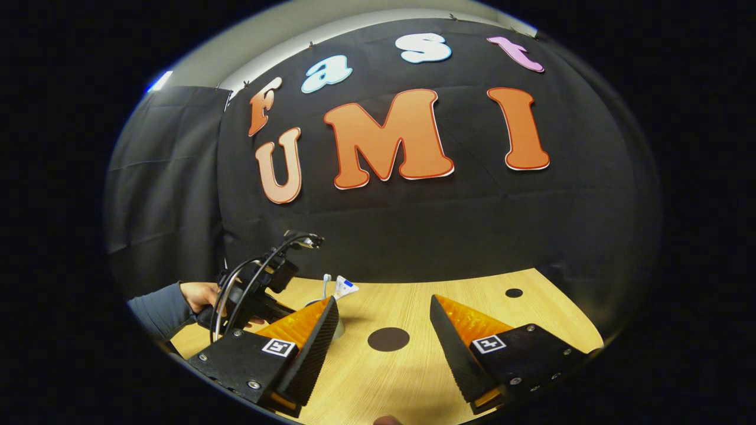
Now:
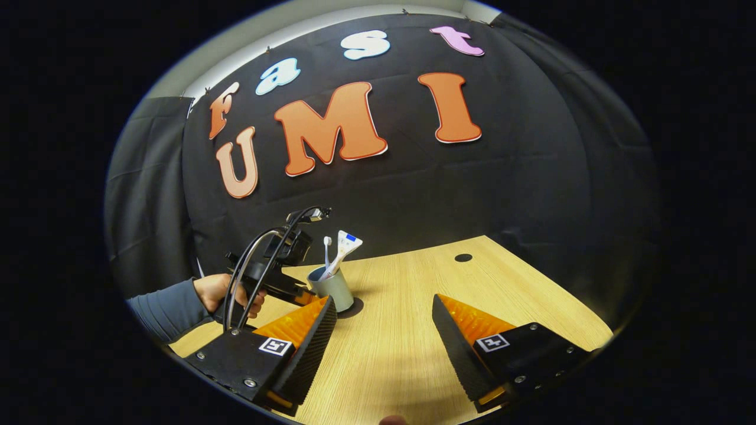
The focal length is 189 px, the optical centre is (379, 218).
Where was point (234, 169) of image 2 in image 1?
[275, 172]
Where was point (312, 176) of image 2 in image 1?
[364, 192]
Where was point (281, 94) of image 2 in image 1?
[331, 94]
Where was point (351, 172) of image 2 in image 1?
[410, 192]
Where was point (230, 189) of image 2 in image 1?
[268, 193]
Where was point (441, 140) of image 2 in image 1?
[511, 166]
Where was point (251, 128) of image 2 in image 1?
[297, 130]
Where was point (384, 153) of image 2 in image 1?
[450, 175]
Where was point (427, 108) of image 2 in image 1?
[498, 127]
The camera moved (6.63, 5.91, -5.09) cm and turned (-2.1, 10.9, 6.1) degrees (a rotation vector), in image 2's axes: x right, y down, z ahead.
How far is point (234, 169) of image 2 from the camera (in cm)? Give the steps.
Match in image 1: (275, 172)
Lens distortion: too large to triangulate
Depth ≈ 61.9 cm
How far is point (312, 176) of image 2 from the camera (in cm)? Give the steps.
Match in image 1: (364, 192)
Lens distortion: too large to triangulate
Depth ≈ 60.0 cm
